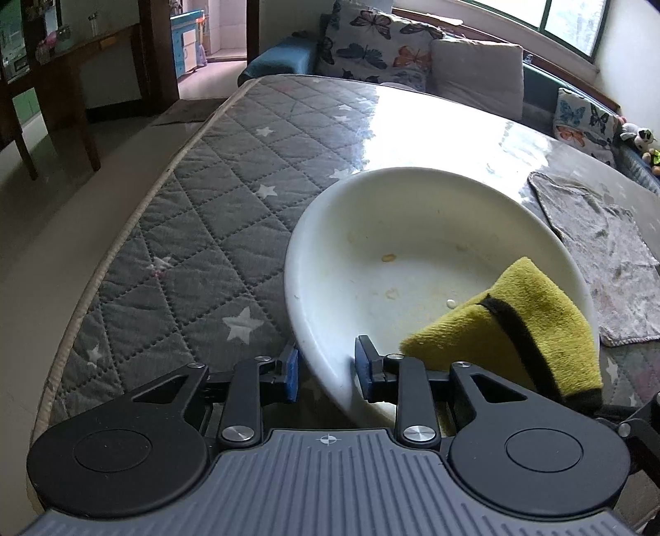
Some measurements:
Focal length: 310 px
1. As seen in the photo, which lies farther from the camera: the point at (260, 139) or the mattress at (198, 231)?
The point at (260, 139)
2. How big is the depth gap between the white bowl at (413, 231) and the point at (310, 321)?
85 millimetres
3. Find how much deeper the point at (318, 22) is than the point at (305, 55) in this image.
195 millimetres
4. Between the point at (355, 266) and the point at (133, 132), what's closest to the camera?
The point at (355, 266)
5. how far the mattress at (198, 231) from the white bowl at (413, 231)
170 millimetres
6. What's the distance to the point at (505, 85) from the camera position?
1293 millimetres
